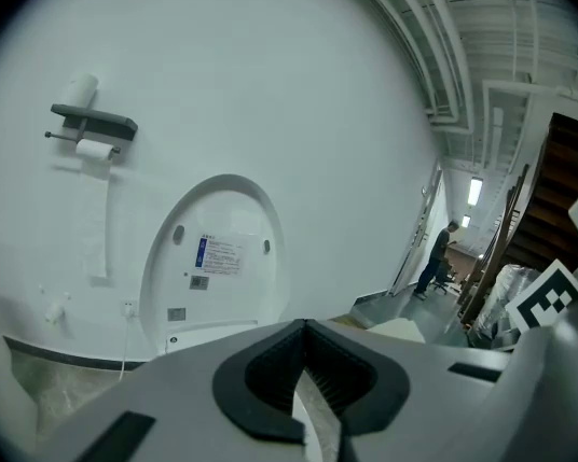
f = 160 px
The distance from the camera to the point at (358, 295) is 140.8 centimeters.
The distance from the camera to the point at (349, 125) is 77.3 centimeters.
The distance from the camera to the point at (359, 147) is 86.1 centimeters.
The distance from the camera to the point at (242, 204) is 47.4 centimeters.
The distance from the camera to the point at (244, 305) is 49.6 centimeters.
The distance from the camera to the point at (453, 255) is 390.6 centimeters.
